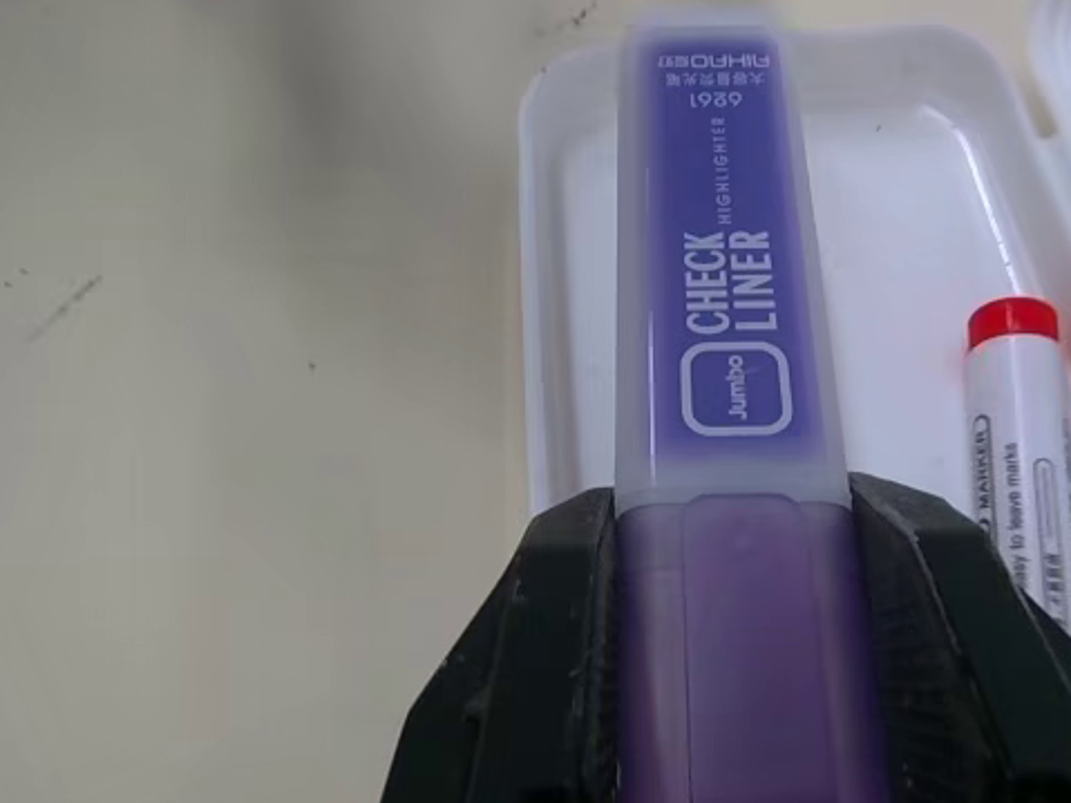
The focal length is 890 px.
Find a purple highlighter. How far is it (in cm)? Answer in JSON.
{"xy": [754, 766], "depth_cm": 7.9}
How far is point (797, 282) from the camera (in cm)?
10.7
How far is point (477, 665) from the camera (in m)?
0.068
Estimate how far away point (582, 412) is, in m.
0.139
